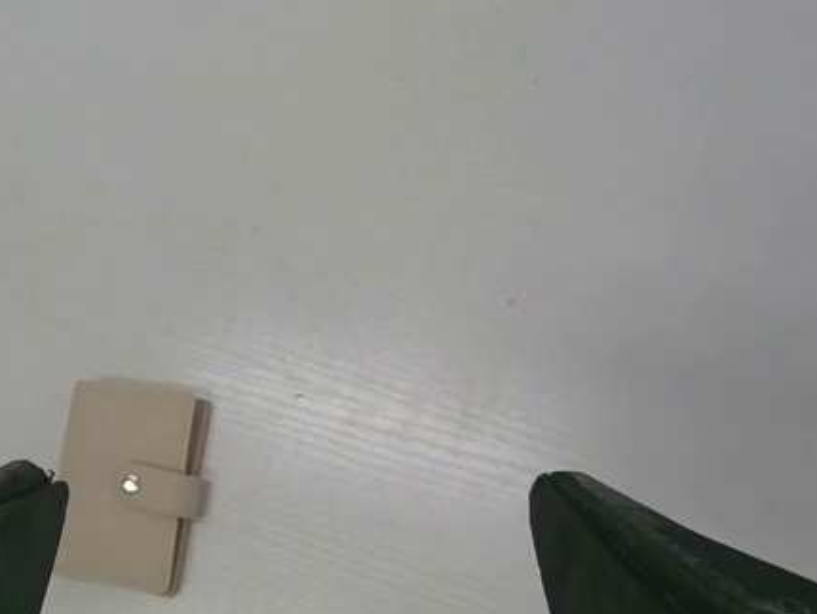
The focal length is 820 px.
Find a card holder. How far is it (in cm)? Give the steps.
Location: (137, 424)
Endpoints: (115, 584), (148, 384)
Size in pixels = √((148 − 115)² + (584 − 384)²) = 203 px
Physical size ≈ 10.7 cm
Distance from the camera = focal length × physical size / size in pixels = 820 × 10.7 / 203 = 43.2 cm
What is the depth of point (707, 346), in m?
0.374
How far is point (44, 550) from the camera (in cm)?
14.0
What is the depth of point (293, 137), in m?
0.455
